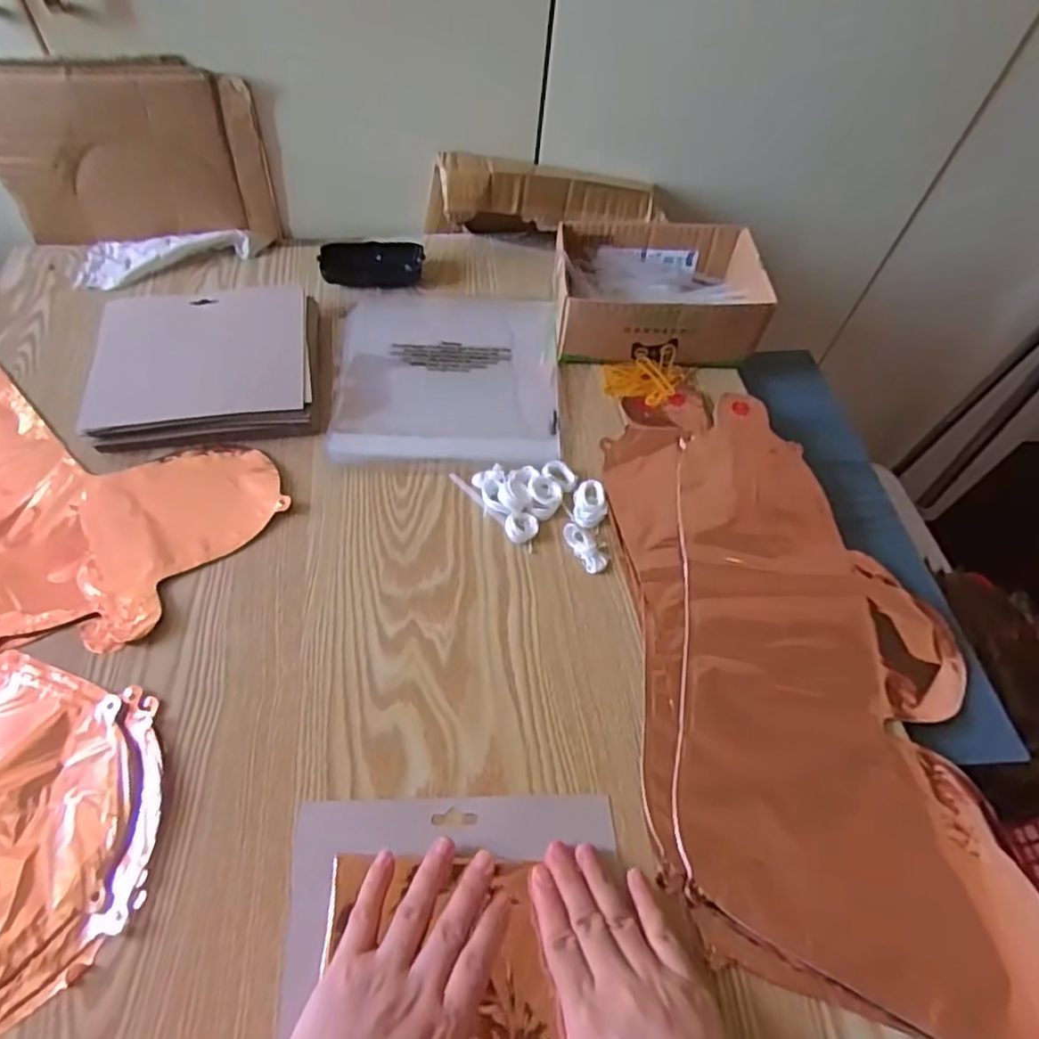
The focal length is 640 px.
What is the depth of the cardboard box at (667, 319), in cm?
61.0
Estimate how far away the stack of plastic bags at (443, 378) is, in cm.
61.5
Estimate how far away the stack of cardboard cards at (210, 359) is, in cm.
59.8
